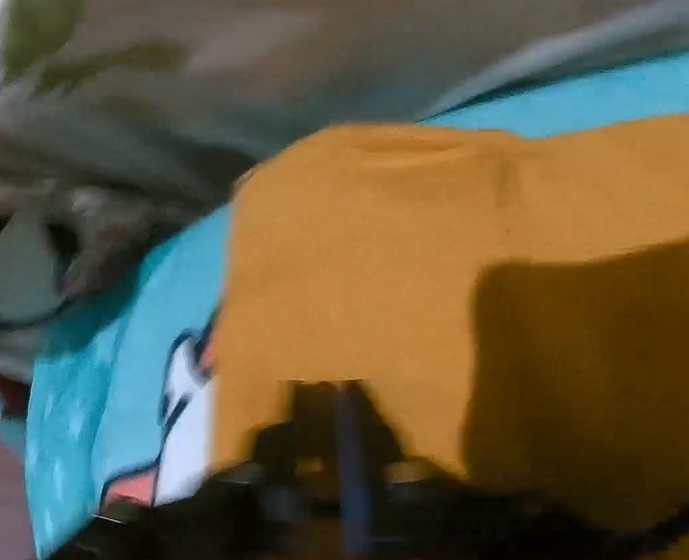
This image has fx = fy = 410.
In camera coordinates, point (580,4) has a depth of 4 inches.
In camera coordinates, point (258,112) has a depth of 7 inches.
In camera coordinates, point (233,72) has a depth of 6 inches.
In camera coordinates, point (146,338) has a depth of 10 inches.
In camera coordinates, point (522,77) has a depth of 5 inches.
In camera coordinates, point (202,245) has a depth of 10 inches.
